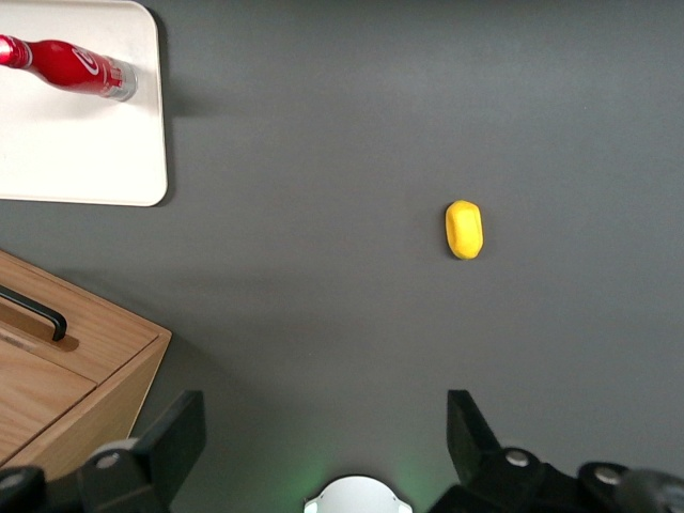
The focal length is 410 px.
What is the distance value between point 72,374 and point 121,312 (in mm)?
161

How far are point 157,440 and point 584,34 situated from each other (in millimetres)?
639

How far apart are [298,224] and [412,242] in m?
0.166

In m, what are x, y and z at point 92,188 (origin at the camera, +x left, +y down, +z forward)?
(0.374, -0.100, 0.599)

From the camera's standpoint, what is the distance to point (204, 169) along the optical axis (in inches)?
23.08

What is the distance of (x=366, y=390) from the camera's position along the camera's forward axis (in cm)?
66.5

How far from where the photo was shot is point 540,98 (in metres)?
0.544

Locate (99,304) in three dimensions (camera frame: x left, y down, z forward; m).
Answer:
(0.379, 0.072, 0.626)

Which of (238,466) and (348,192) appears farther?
(238,466)

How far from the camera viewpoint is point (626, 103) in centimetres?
54.0

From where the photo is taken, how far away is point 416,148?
0.566 metres

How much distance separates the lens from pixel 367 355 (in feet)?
2.129

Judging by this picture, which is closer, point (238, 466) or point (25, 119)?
point (25, 119)

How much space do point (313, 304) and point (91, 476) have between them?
54.0cm

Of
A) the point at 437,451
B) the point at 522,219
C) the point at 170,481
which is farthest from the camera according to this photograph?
the point at 437,451

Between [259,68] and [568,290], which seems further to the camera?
[568,290]

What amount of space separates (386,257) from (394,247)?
0.75 inches

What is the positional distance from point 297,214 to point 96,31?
0.361 metres

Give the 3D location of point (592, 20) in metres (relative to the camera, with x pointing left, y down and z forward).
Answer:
(-0.312, -0.300, 0.518)

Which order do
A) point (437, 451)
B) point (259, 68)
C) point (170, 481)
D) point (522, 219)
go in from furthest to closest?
point (437, 451) → point (522, 219) → point (259, 68) → point (170, 481)

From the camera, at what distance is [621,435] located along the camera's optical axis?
668mm

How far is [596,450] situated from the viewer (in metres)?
0.677

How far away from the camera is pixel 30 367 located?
46.7 centimetres
